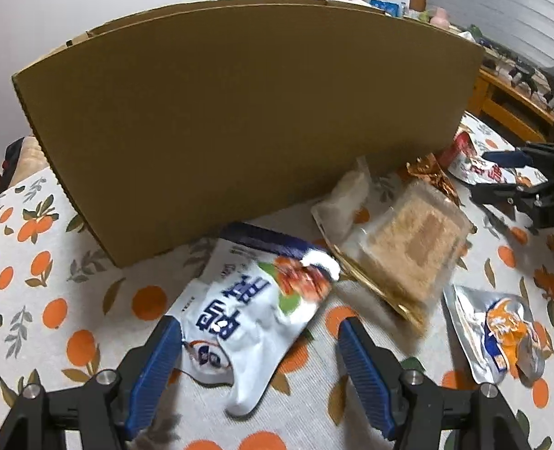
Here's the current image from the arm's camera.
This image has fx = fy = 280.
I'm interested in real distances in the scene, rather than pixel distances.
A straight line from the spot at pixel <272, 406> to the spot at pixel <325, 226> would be 9.2 centimeters long.
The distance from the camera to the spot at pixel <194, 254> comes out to 15.4 centimeters.
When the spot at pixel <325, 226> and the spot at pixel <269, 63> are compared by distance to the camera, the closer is the spot at pixel <269, 63>.
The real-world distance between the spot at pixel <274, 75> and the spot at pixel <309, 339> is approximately 11.9 centimeters.
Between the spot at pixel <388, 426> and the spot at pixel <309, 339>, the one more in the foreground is the spot at pixel <388, 426>.
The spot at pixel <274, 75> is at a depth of 10.7 centimeters.
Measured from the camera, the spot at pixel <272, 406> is 10.1 centimeters away.
